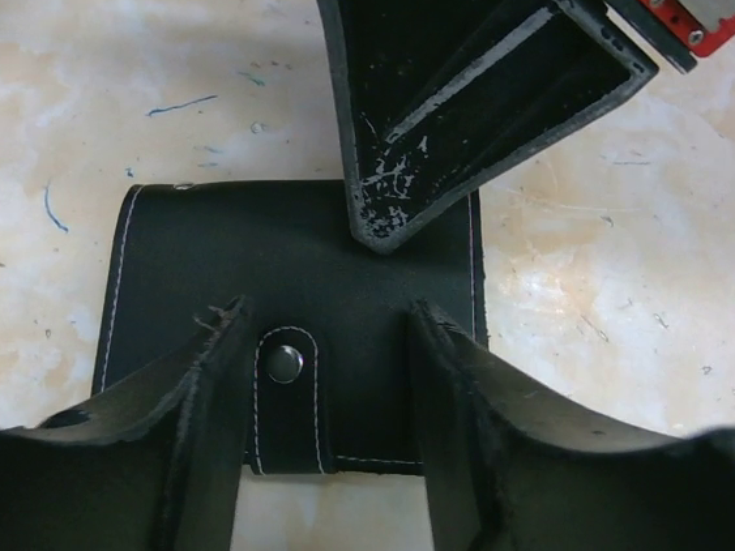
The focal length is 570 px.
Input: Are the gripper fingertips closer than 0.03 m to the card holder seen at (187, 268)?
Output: Nope
